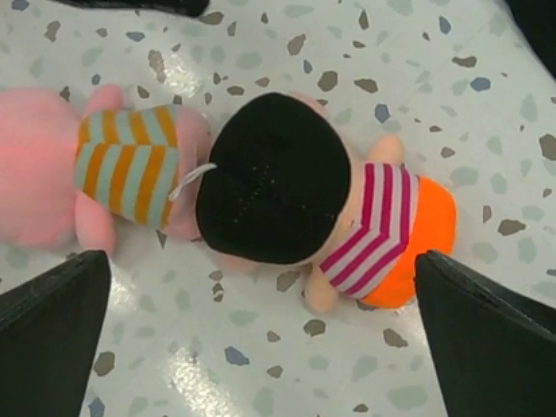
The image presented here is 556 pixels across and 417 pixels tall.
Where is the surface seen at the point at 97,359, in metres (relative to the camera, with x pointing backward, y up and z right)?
(-0.387, -0.111, -0.132)

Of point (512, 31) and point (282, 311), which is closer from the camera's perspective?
point (282, 311)

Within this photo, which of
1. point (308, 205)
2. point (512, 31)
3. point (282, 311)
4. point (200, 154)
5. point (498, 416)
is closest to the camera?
point (498, 416)

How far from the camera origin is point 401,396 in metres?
0.377

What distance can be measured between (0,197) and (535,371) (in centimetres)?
33.2

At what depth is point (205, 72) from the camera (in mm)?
427

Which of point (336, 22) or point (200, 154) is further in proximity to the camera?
point (336, 22)

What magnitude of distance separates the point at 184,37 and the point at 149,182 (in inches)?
6.22

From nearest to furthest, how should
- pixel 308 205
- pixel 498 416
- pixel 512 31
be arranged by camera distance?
1. pixel 498 416
2. pixel 308 205
3. pixel 512 31

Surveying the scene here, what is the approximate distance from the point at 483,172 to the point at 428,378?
0.158m

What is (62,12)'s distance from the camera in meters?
0.442

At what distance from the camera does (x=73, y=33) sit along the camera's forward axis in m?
0.438

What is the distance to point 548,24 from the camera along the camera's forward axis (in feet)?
1.356

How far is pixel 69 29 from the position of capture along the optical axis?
43.8cm

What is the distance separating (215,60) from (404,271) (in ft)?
0.748

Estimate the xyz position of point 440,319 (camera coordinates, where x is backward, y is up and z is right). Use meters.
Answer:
(-0.131, -0.027, 0.039)

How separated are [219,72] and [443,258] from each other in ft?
1.077

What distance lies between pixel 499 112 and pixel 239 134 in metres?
0.213

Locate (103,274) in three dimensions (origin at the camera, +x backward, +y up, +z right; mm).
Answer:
(-146, -18, -48)

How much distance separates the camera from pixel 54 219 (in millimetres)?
350

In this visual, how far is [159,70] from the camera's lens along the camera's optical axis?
429 mm

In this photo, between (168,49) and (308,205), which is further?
(168,49)

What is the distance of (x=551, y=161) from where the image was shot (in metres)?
0.405
